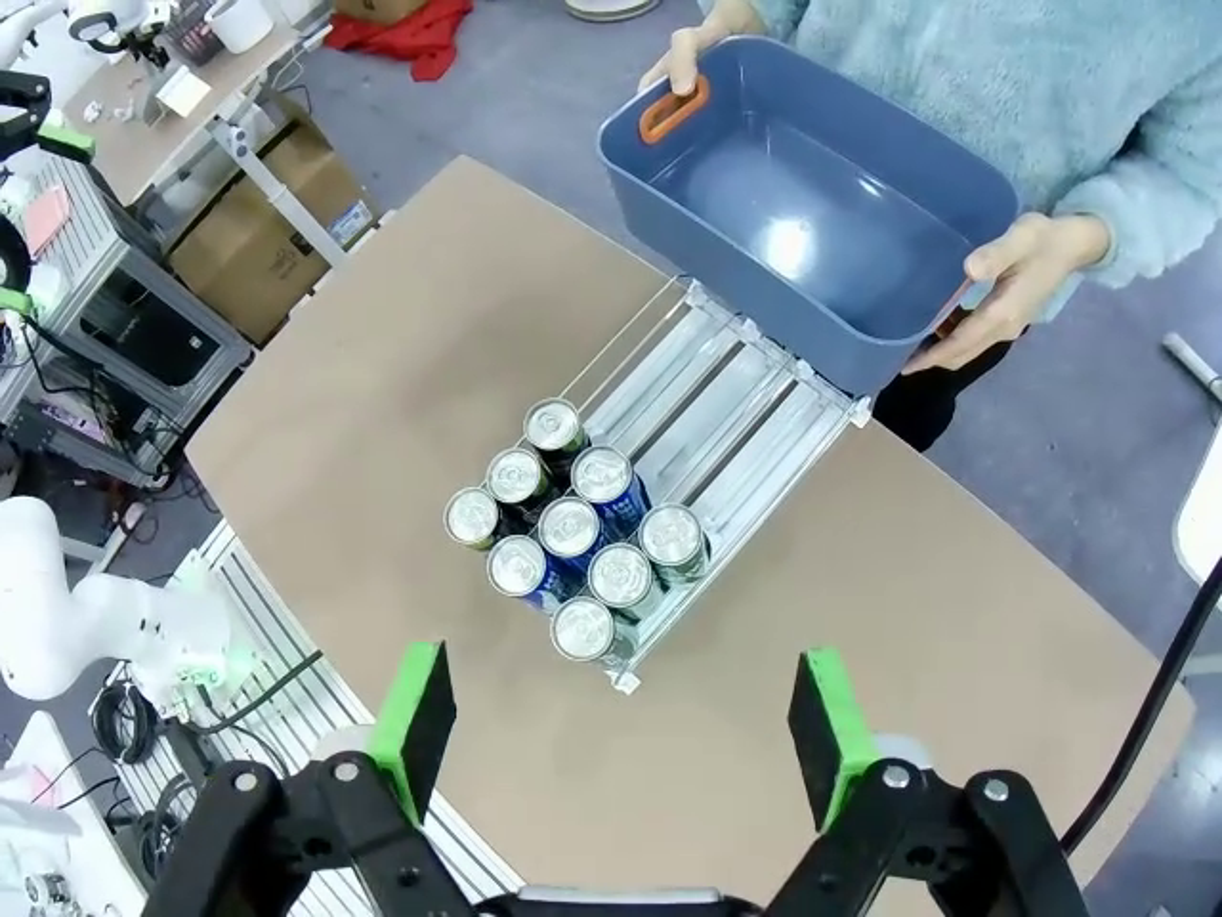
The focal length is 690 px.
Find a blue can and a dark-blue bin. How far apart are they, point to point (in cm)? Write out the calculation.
Blue can: at (608, 486), depth ≈ 57.8 cm
Dark-blue bin: at (816, 205), depth ≈ 52.8 cm
Difference across the image ≈ 29.2 cm
Depth difference = 57.8 − 52.8 = 5.0 cm
Distance = √(difference across the image² + depth difference²) = √(29.2² + 5.0²) = 29.6 cm
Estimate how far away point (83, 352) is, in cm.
141.1
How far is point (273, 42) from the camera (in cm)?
121.0
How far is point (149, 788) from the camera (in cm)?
85.9
